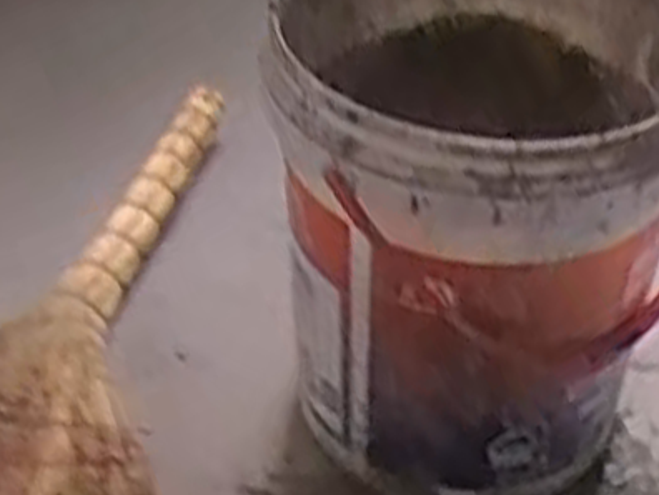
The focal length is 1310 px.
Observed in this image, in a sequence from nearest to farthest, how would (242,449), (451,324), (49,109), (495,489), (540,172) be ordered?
(540,172), (451,324), (495,489), (242,449), (49,109)

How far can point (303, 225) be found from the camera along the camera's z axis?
0.877 m

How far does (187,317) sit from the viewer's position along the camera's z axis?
3.597 ft

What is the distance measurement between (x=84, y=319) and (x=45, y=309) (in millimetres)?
31

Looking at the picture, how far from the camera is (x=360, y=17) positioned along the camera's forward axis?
916 millimetres

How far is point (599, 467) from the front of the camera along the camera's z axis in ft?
3.293

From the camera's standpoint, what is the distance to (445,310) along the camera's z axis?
83.3cm

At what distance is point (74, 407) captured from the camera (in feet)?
3.247

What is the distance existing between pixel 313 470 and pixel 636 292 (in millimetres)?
294

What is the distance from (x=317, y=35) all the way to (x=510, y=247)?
221 mm

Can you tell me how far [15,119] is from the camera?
1.283m

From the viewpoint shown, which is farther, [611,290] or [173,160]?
[173,160]

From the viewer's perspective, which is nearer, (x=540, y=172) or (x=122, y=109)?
(x=540, y=172)

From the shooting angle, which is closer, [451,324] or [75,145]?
[451,324]

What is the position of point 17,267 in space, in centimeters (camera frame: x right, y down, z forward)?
(-34.4, 2.2, 146.3)

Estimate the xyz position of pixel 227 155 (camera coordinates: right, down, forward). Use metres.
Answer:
(-0.092, -0.082, 1.182)

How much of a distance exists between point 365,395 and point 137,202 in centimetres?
30.8

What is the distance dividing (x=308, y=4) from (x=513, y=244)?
22.2cm

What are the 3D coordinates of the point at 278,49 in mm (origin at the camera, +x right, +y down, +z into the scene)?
(-34, -131, 866)

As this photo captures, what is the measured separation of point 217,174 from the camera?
1181 millimetres

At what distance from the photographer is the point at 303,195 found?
2.781 ft

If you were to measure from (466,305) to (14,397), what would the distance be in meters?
0.381

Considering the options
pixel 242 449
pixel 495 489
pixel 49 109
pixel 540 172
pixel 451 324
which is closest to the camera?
pixel 540 172
